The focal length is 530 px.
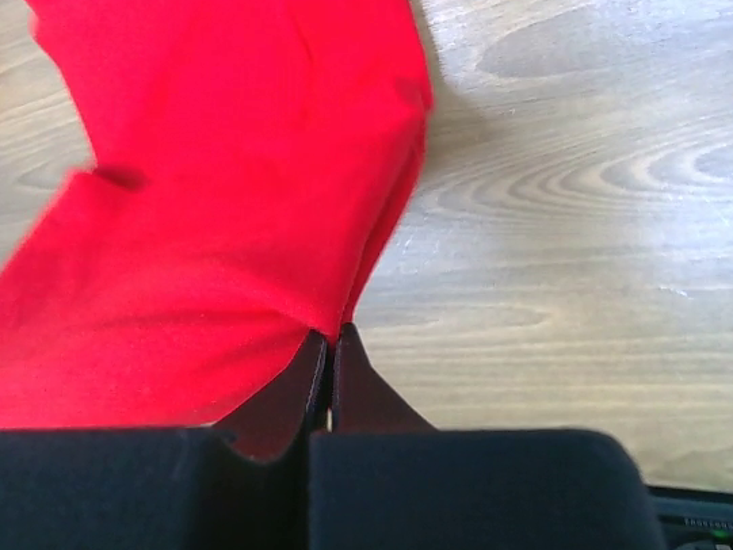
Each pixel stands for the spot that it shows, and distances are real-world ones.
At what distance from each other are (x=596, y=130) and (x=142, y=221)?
0.897 feet

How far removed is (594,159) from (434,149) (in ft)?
0.27

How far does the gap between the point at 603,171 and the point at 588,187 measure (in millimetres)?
11

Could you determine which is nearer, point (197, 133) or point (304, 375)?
point (304, 375)

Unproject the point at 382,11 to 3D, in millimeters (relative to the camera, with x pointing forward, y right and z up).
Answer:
(275, 9, 138)

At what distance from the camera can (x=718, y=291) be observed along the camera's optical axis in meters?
0.27

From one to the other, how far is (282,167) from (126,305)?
13.3 cm

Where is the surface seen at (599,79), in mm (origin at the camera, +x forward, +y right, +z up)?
(258, 114, 96)

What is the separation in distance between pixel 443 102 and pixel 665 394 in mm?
205

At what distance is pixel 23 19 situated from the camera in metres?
0.37

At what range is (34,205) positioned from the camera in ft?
1.40

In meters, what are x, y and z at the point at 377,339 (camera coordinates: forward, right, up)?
(0.355, 0.007, -0.043)

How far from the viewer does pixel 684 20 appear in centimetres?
23.9

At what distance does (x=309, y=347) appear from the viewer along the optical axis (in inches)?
4.88

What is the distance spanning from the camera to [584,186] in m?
0.28

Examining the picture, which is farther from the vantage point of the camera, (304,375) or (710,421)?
(710,421)

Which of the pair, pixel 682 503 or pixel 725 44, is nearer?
pixel 725 44

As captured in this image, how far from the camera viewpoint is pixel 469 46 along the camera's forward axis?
0.27 metres

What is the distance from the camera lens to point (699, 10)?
9.28 inches

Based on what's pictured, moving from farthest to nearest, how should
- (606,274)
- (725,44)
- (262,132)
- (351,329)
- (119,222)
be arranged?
(119,222) → (262,132) → (606,274) → (725,44) → (351,329)

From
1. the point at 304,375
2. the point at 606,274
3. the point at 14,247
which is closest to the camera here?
the point at 304,375

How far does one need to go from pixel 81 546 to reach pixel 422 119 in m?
0.27

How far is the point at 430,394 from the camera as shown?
35.6 centimetres
